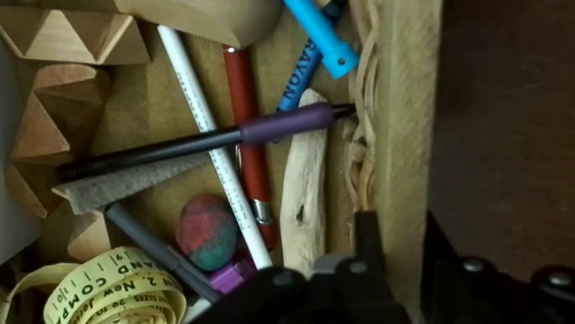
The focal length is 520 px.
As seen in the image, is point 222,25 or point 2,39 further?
point 2,39

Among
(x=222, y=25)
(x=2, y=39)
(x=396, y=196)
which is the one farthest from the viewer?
(x=2, y=39)

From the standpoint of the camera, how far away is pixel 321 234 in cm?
22.6

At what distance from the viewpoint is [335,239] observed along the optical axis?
0.775 ft

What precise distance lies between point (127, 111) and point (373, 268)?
0.14 m

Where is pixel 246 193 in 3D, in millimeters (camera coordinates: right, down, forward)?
(-18, 14, 228)

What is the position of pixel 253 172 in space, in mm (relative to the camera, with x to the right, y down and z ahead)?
(-15, 5, 222)

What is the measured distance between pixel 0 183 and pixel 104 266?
0.177 feet

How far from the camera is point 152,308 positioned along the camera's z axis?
21.1 centimetres

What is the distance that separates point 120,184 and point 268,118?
0.232ft

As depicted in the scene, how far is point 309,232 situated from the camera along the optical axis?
22.4 cm

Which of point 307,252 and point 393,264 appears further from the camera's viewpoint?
point 307,252

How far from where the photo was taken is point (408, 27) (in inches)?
4.85

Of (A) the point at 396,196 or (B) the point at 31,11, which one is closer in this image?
(A) the point at 396,196

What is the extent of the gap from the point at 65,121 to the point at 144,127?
0.104 feet

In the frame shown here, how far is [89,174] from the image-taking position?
0.22 meters

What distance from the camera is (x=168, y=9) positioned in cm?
19.1

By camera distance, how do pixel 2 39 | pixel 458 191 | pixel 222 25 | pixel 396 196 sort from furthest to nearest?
pixel 458 191 → pixel 2 39 → pixel 222 25 → pixel 396 196

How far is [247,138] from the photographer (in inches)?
8.27

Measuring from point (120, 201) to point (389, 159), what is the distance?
0.14 metres

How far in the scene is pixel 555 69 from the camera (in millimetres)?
216

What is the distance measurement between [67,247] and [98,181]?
0.121ft

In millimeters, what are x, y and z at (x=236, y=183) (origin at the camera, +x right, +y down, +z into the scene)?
(-22, 9, 223)
